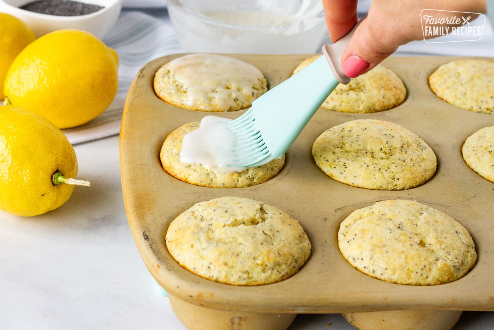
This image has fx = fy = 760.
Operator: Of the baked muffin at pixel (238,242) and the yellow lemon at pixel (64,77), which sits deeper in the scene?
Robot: the yellow lemon
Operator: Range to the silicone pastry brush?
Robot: about 429 millimetres
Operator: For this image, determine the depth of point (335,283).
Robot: about 371 millimetres
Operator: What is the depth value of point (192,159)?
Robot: about 439 millimetres
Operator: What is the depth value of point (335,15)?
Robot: about 408 millimetres
